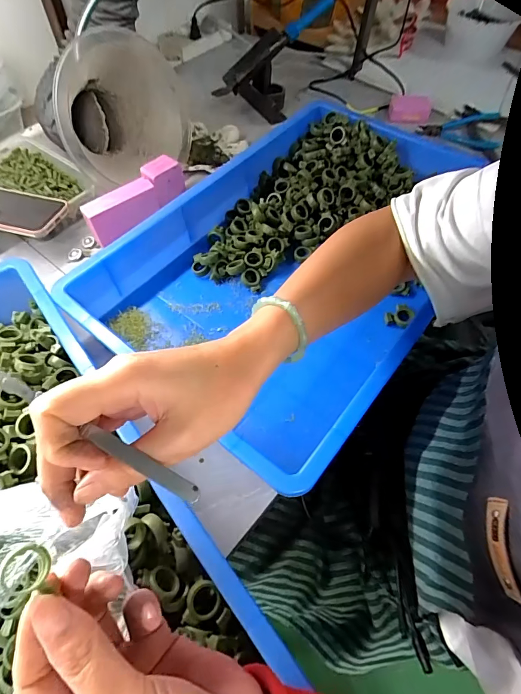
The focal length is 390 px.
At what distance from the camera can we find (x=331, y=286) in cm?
30.2

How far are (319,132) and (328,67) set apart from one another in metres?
0.354

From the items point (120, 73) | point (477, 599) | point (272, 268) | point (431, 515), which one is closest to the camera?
point (477, 599)

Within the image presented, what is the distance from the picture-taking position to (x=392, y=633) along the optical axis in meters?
0.454

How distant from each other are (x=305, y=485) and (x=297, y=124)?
1.931ft

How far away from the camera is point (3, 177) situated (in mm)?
652

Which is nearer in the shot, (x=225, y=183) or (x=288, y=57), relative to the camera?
(x=225, y=183)

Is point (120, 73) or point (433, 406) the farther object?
point (120, 73)

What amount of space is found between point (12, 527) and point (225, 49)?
1.185 metres

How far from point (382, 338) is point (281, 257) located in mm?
183

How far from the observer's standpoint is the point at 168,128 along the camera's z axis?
0.664 metres

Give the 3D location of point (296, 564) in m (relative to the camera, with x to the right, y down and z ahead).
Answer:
(0.045, 0.272, 0.485)

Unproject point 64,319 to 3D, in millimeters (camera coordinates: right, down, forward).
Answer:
(-219, -30, 431)

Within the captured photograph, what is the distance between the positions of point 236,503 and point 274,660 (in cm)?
14.8

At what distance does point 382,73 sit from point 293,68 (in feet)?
0.654

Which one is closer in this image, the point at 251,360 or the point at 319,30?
the point at 251,360

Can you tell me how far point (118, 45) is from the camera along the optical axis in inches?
21.63

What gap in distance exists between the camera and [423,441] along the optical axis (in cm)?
40.7

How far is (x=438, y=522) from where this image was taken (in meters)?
0.327

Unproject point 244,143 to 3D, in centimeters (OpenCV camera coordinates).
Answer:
(-3.1, -39.5, 74.9)

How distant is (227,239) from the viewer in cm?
57.9

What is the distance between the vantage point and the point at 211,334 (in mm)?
508

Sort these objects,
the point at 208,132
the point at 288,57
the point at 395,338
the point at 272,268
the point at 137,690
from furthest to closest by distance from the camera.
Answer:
the point at 288,57, the point at 208,132, the point at 272,268, the point at 395,338, the point at 137,690
